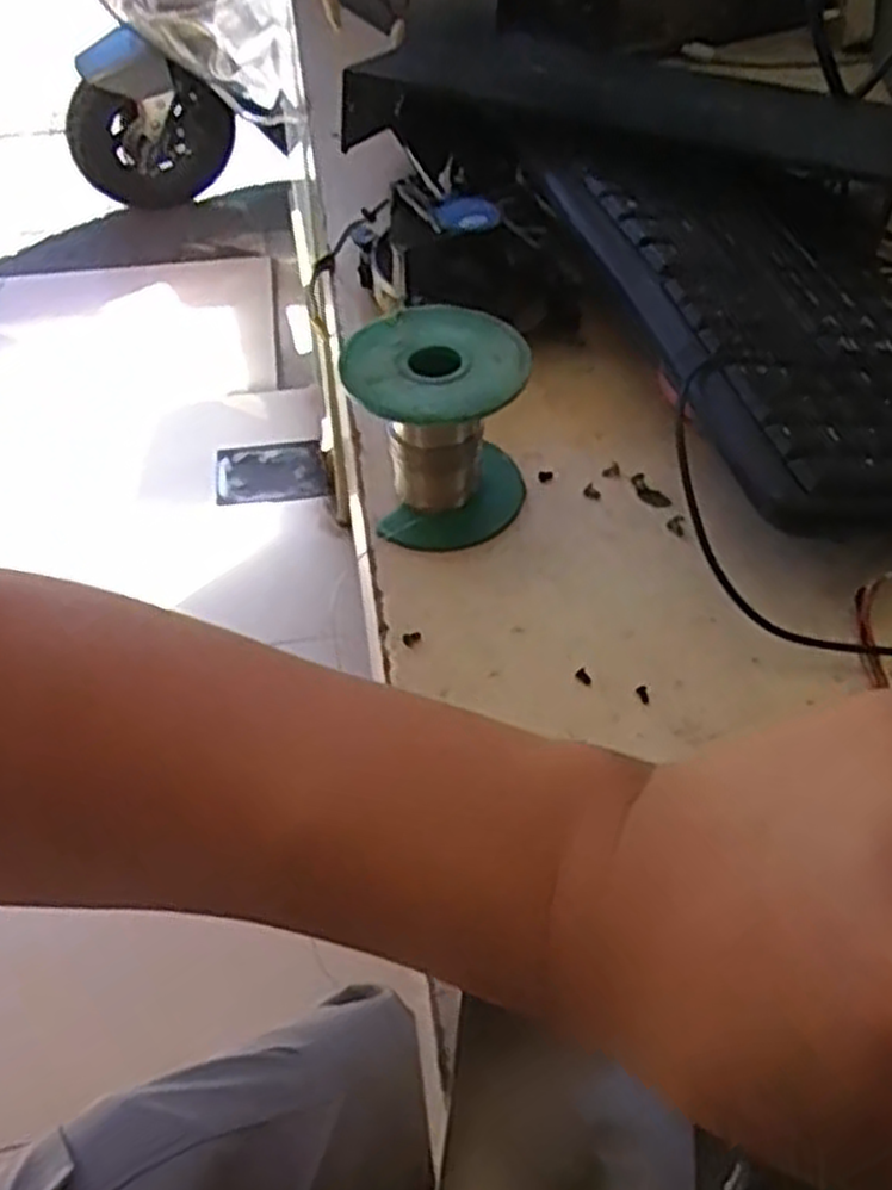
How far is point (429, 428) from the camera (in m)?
0.335
